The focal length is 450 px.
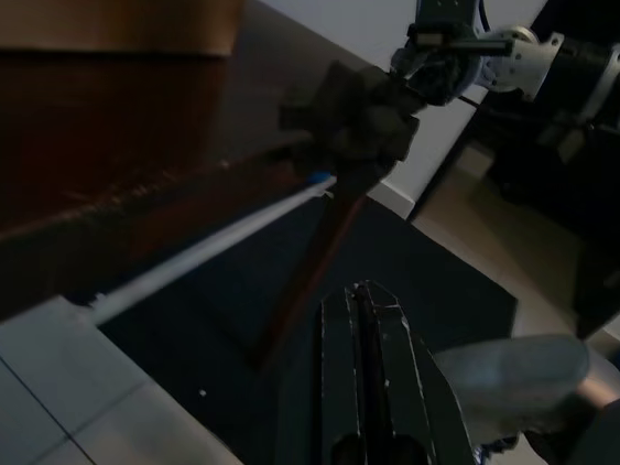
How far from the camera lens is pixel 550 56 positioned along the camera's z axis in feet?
1.15

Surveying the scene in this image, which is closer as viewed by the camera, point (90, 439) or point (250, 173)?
point (250, 173)

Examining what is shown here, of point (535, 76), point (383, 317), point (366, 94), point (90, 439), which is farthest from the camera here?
point (90, 439)

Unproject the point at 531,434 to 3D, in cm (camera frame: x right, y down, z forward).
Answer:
(19.7, 18.0, 39.2)

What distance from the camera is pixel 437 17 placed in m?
0.33

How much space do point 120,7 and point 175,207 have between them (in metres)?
0.18

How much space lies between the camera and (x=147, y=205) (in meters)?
0.24

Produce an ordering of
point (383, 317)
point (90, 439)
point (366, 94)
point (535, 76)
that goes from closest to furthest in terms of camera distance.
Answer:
point (383, 317) → point (366, 94) → point (535, 76) → point (90, 439)

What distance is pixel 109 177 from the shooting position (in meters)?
0.23

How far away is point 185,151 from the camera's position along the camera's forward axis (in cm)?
28.2

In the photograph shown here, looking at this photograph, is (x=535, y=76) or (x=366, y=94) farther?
(x=535, y=76)

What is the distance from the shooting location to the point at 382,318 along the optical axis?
0.280ft

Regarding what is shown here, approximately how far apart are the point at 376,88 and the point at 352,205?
0.45 metres

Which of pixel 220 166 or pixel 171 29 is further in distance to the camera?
pixel 171 29

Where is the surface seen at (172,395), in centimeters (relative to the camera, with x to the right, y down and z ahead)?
(-27.3, 32.4, 88.4)

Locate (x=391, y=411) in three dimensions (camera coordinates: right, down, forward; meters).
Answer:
(0.013, 0.027, 0.068)

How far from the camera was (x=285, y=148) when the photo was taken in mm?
331

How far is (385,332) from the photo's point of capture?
0.08 m

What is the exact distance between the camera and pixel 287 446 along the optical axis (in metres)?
0.07

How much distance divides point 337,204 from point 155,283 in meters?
0.56

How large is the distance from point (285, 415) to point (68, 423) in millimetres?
900

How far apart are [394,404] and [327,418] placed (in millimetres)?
11

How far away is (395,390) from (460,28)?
31.5 centimetres
